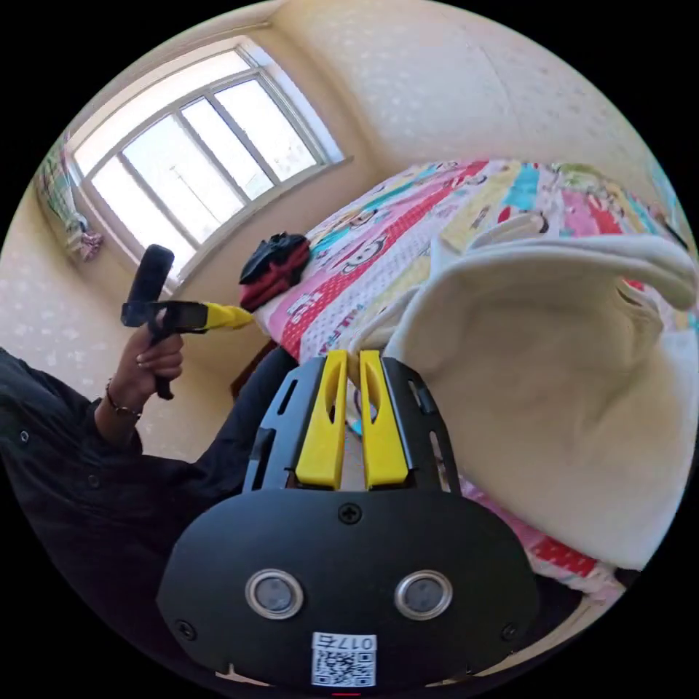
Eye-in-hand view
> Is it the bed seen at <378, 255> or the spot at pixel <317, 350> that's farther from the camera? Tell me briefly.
The bed seen at <378, 255> is further.
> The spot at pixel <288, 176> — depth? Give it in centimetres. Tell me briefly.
It's roughly 147.0 centimeters from the lens.
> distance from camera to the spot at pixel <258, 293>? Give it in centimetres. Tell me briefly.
The spot at pixel <258, 293> sits about 78.4 centimeters away.
